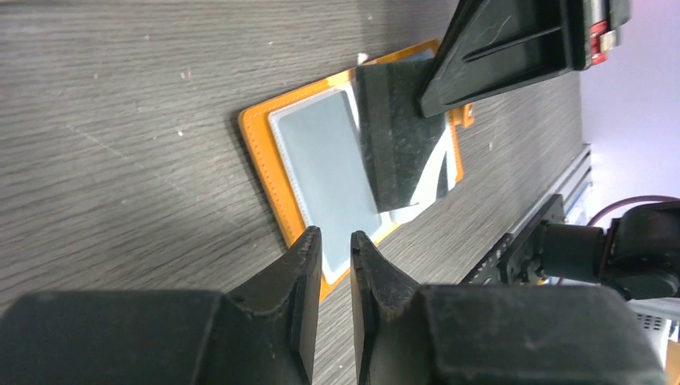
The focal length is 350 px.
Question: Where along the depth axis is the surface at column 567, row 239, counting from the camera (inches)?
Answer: Around 14.7 in.

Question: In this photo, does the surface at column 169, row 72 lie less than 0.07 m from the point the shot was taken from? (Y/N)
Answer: N.

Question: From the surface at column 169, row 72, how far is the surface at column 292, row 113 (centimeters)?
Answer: Around 5.4 cm.

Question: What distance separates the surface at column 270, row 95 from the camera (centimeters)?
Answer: Around 16.2 cm.

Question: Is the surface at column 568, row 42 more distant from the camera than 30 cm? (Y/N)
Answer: N.

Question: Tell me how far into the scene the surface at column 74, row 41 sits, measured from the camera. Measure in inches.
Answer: Around 4.4 in.

